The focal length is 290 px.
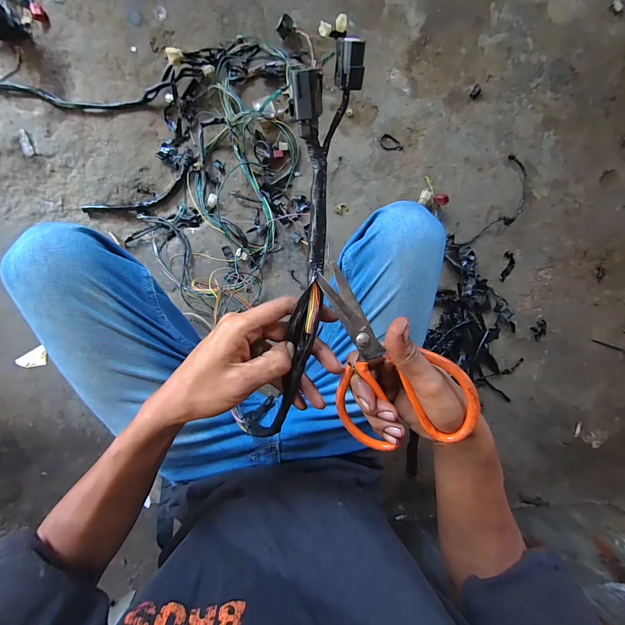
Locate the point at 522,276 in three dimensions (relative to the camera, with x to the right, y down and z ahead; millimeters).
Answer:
(551, -96, 767)

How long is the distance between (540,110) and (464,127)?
20.7 cm

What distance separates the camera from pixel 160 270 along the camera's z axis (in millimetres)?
665

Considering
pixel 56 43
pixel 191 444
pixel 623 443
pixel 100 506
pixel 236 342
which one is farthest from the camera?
pixel 623 443

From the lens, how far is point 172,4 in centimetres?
63.3

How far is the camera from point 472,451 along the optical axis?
0.262 m

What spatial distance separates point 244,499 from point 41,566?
7.13 inches

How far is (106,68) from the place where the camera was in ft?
2.053

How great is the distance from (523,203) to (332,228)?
492 millimetres

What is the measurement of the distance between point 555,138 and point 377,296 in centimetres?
77.0

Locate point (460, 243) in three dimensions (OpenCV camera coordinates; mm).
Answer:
(369, -172, 730)

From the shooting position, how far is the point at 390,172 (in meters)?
0.701

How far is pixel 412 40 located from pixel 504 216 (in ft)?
1.547

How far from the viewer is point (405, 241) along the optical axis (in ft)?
1.125

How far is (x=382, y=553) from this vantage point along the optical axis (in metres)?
0.273

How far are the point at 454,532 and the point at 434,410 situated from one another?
0.198 m

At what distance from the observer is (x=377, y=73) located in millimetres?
683

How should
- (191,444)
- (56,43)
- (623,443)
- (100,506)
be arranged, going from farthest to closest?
(623,443), (56,43), (191,444), (100,506)

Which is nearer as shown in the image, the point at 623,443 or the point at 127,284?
the point at 127,284

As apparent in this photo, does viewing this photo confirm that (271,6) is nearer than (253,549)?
No

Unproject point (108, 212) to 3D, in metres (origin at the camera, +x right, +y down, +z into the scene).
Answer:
(-0.455, -0.224, 0.653)

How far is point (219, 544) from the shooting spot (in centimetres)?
30.9

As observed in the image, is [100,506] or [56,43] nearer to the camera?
[100,506]
